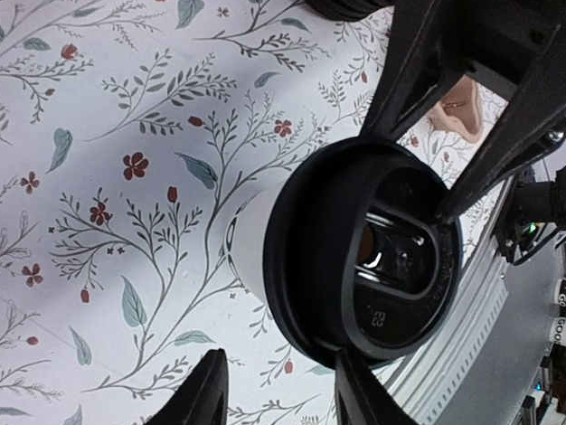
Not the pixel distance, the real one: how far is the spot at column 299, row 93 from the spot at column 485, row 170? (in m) 0.165 m
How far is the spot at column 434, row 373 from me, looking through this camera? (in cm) 28.6 cm
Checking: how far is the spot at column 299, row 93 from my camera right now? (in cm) 22.2 cm
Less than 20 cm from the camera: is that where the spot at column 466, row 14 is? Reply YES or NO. YES
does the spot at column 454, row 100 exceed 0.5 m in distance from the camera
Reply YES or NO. NO
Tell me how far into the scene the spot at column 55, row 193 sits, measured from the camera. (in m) 0.147 m
